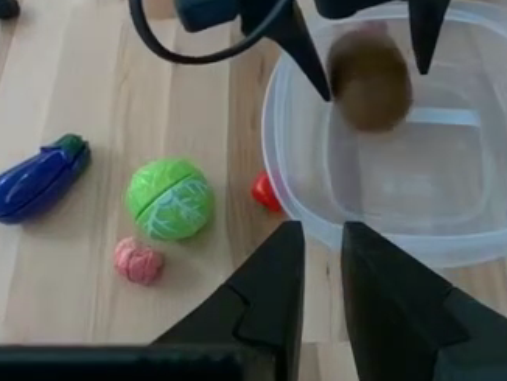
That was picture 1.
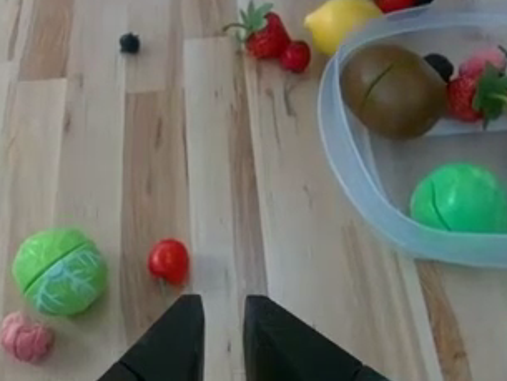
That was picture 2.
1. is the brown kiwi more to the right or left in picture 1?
right
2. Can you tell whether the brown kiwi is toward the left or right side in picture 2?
right
